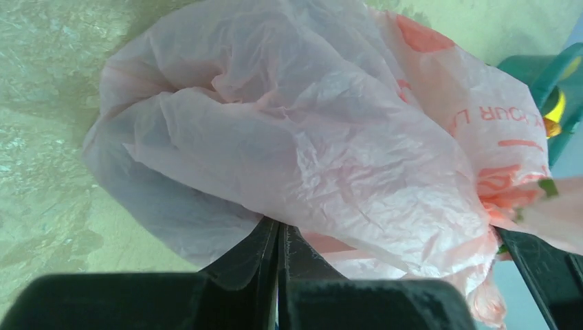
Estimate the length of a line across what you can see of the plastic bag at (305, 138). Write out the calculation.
Physical size ≈ 21.3 cm
Endpoints: (101, 98), (525, 182)
Size in pixels = sqrt((525 - 101)^2 + (182 - 98)^2) = 432 px
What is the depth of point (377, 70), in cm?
14.0
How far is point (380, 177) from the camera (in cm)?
11.2
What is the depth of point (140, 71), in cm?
15.2
